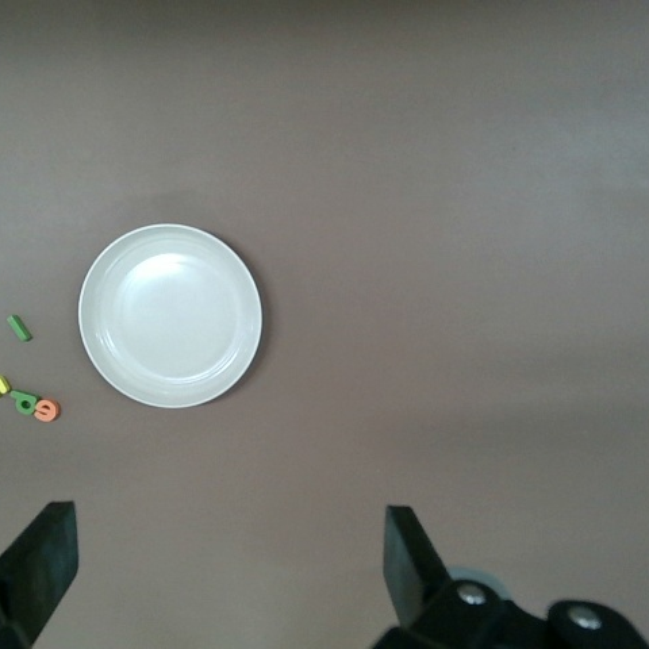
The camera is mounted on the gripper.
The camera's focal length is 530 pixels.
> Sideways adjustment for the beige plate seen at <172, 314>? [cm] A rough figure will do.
Around 9 cm to the left.
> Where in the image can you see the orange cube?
I can't spot any orange cube.
